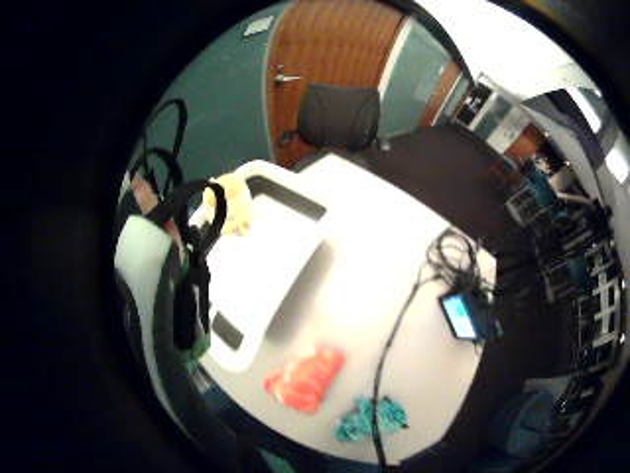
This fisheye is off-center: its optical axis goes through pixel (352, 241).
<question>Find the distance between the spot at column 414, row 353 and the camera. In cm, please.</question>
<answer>26.7 cm</answer>
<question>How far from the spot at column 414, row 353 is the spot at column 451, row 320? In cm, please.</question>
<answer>11.8 cm</answer>
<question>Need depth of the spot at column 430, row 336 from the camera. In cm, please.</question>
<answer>28.3 cm</answer>
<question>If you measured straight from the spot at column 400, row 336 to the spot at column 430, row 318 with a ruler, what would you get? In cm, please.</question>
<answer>8.4 cm</answer>
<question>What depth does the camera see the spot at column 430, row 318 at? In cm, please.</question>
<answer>30.3 cm</answer>
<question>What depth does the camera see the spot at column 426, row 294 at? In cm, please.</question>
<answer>33.0 cm</answer>
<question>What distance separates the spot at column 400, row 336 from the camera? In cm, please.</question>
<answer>28.7 cm</answer>
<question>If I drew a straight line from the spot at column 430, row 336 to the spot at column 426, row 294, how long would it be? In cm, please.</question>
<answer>10.1 cm</answer>
